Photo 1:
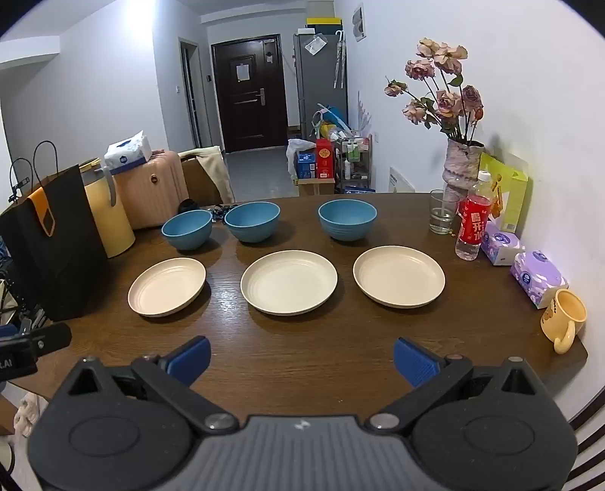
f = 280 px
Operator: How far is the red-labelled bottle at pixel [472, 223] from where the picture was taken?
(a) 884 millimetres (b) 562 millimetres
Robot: (b) 562 millimetres
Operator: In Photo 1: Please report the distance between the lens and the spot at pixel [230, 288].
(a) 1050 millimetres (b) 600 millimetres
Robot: (b) 600 millimetres
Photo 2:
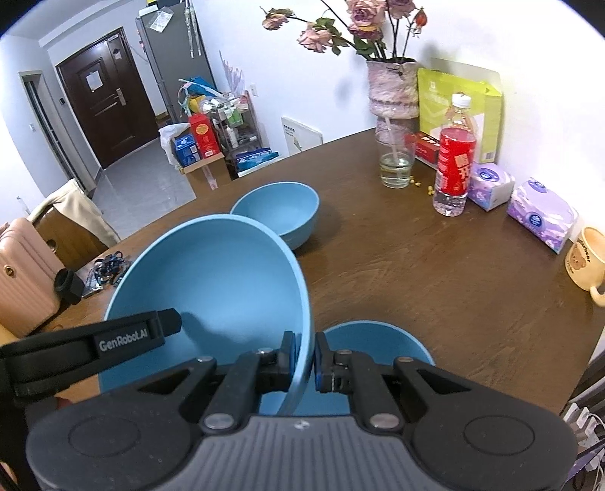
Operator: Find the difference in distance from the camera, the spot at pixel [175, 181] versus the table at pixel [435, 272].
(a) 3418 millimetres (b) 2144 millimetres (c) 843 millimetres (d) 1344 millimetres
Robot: (b) 2144 millimetres
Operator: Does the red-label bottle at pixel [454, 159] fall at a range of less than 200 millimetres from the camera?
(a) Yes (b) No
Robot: (b) No
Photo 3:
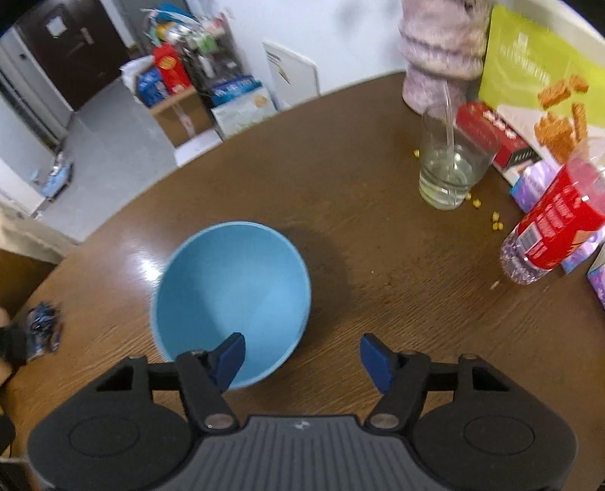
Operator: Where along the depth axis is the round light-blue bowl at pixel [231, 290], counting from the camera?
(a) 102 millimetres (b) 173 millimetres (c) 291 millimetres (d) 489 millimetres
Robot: (c) 291 millimetres
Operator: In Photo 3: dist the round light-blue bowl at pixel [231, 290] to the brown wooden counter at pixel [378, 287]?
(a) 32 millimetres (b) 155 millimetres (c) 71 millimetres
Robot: (b) 155 millimetres
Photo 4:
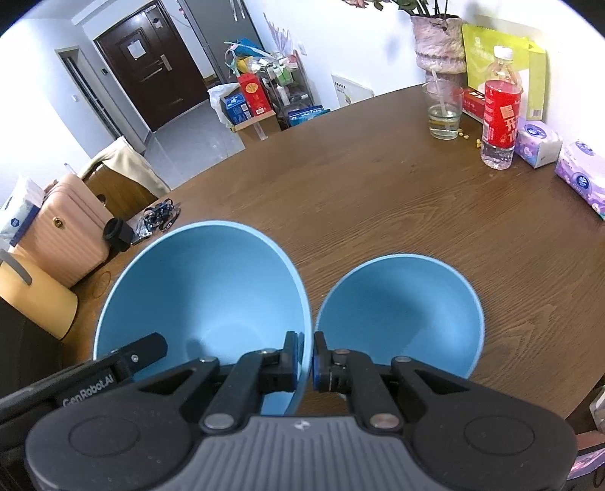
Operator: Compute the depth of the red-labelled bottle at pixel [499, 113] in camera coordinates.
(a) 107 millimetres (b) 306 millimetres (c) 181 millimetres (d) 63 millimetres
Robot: (b) 306 millimetres
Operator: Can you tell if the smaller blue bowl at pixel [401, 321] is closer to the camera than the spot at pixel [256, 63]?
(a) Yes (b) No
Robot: (a) Yes
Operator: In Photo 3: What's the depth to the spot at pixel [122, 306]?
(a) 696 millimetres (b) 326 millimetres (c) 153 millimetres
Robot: (b) 326 millimetres
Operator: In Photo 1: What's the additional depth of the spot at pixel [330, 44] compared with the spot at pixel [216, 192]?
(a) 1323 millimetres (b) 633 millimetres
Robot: (a) 1323 millimetres
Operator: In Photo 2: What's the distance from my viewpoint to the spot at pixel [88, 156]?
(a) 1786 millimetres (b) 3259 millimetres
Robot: (b) 3259 millimetres
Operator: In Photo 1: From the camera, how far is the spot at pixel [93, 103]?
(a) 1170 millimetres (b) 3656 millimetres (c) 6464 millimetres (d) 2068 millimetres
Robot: (d) 2068 millimetres
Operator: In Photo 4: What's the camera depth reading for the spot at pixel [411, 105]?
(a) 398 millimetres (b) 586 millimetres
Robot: (b) 586 millimetres
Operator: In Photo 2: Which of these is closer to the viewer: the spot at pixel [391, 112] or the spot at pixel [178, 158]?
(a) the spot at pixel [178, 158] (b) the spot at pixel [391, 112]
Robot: (b) the spot at pixel [391, 112]
